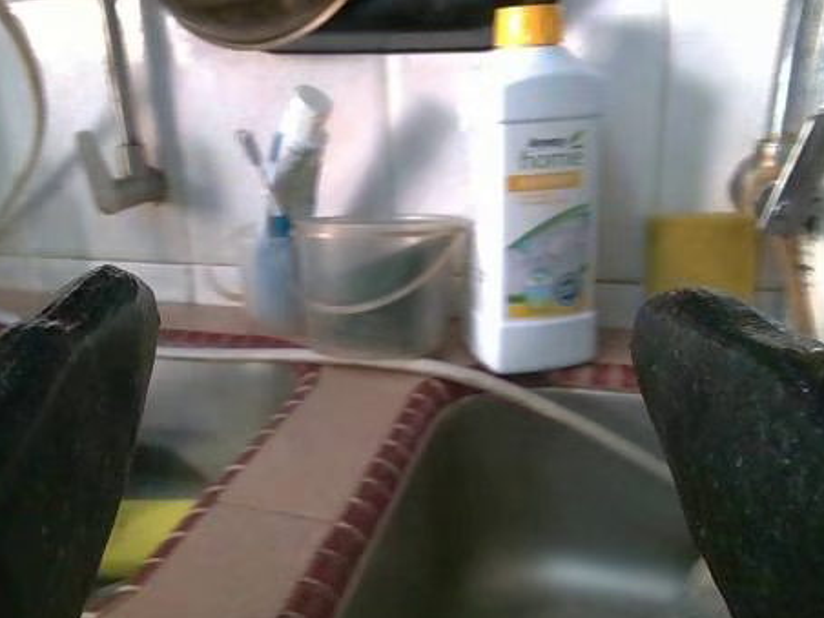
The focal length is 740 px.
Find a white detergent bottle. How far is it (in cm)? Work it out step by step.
Position in the image: (535, 139)
Edges: (530, 371), (538, 7)
Size in pixels = sqrt((538 - 530)**2 + (371 - 7)**2) = 364 px
Physical size ~ 22.0 cm
Distance from the camera = focal length * physical size / size in pixels = 740 * 22.0 / 364 = 44.7 cm
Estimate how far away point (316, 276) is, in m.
0.481
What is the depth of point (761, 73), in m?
0.457
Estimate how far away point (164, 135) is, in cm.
62.3
